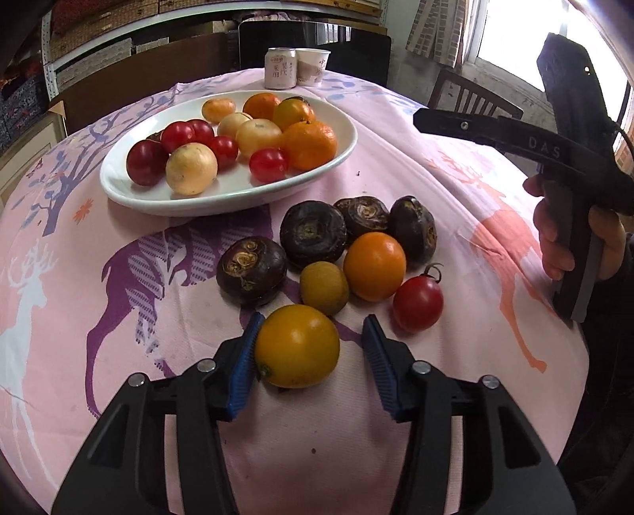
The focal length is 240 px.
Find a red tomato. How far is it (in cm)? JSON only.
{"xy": [418, 303], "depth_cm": 11.5}
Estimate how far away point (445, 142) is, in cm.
29.0
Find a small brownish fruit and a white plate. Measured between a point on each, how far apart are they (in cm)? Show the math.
Small brownish fruit: pixel (324, 287), depth: about 11.8 cm
White plate: pixel (222, 198), depth: about 12.7 cm
Offset in the image plane: about 7.4 cm
Depth offset = 12.7 - 11.8 = 0.9 cm
Straight-line distance = sqrt(offset in the image plane^2 + depth offset^2) = sqrt(7.4^2 + 0.9^2) = 7.5 cm
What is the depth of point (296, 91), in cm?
38.4
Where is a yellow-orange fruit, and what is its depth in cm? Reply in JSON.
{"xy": [297, 346], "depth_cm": 9.2}
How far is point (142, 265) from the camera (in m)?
0.136
